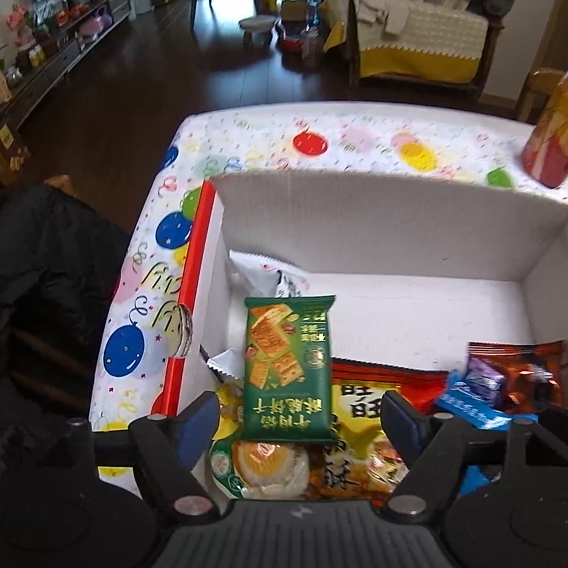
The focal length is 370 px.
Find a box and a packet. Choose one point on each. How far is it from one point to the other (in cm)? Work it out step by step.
Box: at (427, 266), depth: about 30.3 cm
Packet: at (286, 339), depth: about 20.2 cm
Gap in the image plane: about 13.0 cm
Depth gap = 30.3 - 20.2 = 10.1 cm
Straight-line distance = sqrt(gap in the image plane^2 + depth gap^2) = sqrt(13.0^2 + 10.1^2) = 16.5 cm
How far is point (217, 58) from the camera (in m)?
2.02
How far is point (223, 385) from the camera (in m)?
0.24
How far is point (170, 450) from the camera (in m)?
0.08
